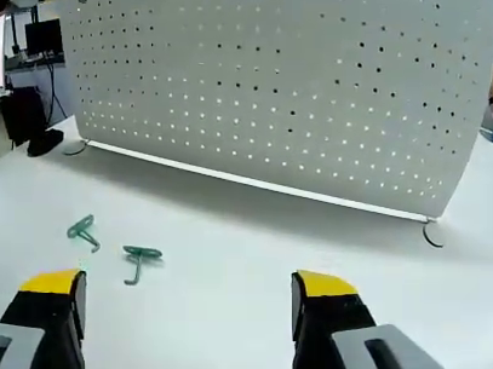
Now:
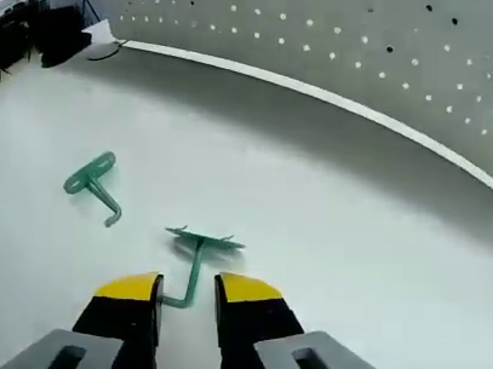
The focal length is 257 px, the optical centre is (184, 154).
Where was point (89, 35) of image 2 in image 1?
[61, 133]
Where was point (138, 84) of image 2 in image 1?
[102, 174]
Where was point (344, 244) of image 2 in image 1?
[219, 253]
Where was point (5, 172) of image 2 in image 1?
[19, 228]
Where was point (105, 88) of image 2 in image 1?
[80, 177]
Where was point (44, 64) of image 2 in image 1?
[29, 154]
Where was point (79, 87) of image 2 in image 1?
[61, 175]
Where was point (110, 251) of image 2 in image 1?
[95, 263]
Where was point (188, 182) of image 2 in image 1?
[134, 229]
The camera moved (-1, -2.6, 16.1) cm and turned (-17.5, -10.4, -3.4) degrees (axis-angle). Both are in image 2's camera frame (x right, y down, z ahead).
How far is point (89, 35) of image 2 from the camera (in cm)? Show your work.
Same point in image 1: (61, 133)
Lens distortion: too large to triangulate
Estimated depth ≈ 39.9 cm
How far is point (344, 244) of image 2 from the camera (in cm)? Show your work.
Same point in image 1: (219, 253)
Lens distortion: too large to triangulate
Estimated depth ≈ 12.8 cm
